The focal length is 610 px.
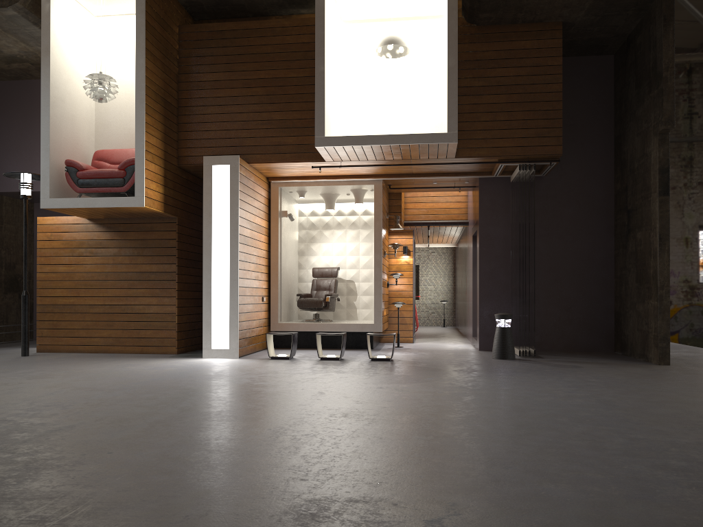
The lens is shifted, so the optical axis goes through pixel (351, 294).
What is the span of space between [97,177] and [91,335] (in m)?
2.68

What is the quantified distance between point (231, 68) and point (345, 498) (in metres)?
8.54

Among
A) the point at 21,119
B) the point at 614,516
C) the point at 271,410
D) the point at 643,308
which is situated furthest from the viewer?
the point at 21,119

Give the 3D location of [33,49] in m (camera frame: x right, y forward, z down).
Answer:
(-5.31, 10.17, -4.10)

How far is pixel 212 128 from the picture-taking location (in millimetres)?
9792

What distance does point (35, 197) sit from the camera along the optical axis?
12343 millimetres

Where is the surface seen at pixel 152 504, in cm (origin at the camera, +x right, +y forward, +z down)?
(-88, 269, 93)

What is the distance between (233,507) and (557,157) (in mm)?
8129

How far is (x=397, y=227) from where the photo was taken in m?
11.8

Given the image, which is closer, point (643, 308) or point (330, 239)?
point (643, 308)

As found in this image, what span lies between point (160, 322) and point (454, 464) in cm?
749

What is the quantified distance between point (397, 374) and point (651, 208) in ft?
14.7

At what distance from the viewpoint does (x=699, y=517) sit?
2.54 meters

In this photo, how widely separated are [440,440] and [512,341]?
5.58 meters

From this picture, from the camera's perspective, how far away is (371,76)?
404 inches

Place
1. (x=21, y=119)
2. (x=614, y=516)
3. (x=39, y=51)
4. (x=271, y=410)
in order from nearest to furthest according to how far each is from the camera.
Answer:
(x=614, y=516), (x=271, y=410), (x=39, y=51), (x=21, y=119)

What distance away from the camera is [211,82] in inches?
386

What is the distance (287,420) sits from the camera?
4534 millimetres

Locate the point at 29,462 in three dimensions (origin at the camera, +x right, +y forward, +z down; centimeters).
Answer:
(-179, 339, 94)

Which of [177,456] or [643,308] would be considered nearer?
[177,456]

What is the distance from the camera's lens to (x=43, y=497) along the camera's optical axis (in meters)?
2.79

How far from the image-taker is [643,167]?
8.94 metres
